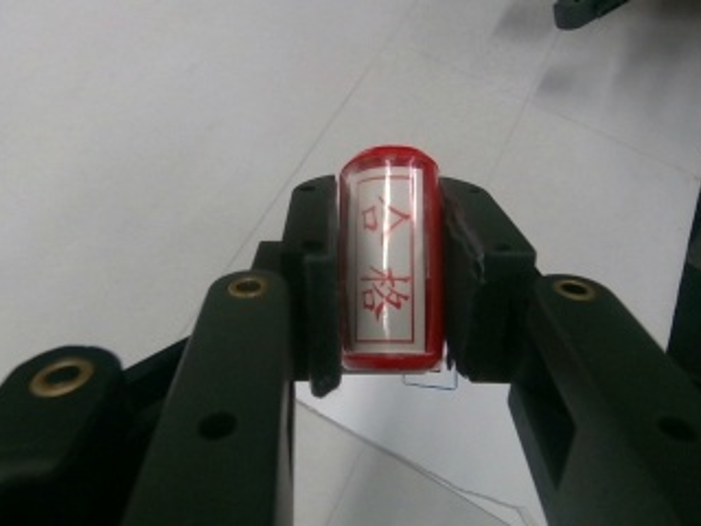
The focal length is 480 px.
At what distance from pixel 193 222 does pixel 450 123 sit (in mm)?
151

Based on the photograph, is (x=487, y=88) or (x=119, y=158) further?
(x=487, y=88)

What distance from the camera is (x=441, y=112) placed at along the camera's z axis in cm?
27.4

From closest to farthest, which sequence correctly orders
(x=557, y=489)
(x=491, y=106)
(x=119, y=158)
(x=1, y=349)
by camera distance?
(x=557, y=489) < (x=1, y=349) < (x=119, y=158) < (x=491, y=106)

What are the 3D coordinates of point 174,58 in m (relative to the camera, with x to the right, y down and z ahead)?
(-0.102, -0.119, 0.274)

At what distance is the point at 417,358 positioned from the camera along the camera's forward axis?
0.317 feet

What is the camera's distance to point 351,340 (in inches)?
3.85

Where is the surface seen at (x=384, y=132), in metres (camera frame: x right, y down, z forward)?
(0.019, -0.073, 0.265)

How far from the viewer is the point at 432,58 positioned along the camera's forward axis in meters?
0.29

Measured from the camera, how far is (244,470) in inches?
1.90

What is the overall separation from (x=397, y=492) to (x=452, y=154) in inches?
6.78

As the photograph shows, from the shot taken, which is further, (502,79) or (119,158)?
(502,79)

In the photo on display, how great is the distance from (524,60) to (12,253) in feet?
1.00

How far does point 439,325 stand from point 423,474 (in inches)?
4.69

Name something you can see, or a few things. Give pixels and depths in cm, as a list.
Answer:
- stamp (388, 264): 9.9 cm

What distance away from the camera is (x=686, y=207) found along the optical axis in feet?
0.86

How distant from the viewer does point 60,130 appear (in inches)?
9.78

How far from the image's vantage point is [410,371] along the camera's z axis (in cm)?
9.8
